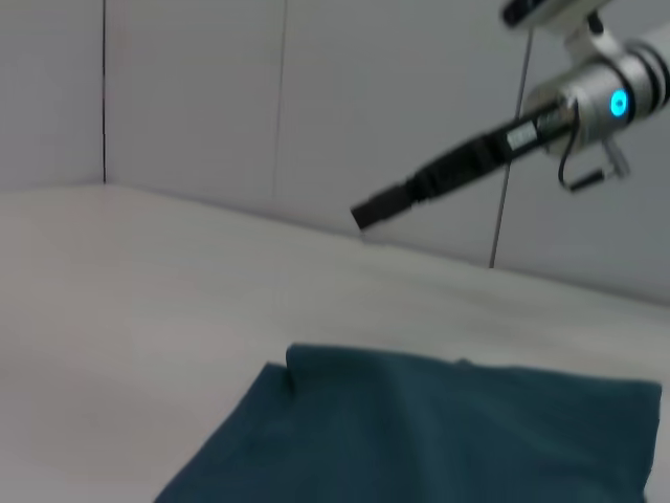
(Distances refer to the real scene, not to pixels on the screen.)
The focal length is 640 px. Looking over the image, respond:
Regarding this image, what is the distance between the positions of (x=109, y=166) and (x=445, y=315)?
31.40 inches

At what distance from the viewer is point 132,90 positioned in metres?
1.162

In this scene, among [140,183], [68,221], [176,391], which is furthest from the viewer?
[140,183]

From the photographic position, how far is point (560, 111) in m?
0.494

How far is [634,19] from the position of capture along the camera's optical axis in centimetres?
75.9

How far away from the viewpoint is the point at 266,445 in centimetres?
38.8

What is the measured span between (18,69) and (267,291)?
645 millimetres

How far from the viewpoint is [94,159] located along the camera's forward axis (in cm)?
120.0

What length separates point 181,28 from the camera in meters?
1.090

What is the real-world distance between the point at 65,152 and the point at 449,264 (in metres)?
0.712

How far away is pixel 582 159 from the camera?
0.816 m

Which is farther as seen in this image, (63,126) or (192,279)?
(63,126)

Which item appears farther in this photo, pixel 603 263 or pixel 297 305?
pixel 603 263

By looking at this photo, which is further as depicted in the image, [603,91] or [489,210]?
[489,210]

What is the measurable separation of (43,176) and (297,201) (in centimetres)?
45.1

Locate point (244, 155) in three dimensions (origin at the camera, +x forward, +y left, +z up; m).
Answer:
(1.082, 0.141, 0.169)

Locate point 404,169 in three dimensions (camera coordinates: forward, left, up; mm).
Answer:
(941, -113, 127)

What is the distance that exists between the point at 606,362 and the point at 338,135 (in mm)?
538

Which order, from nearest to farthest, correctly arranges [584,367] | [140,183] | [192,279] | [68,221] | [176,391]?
[176,391], [584,367], [192,279], [68,221], [140,183]

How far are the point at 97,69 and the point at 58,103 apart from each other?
0.343 ft

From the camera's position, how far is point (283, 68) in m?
1.013

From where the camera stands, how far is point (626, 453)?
372 millimetres

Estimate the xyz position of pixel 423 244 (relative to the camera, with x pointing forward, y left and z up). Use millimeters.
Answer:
(947, -142, 16)
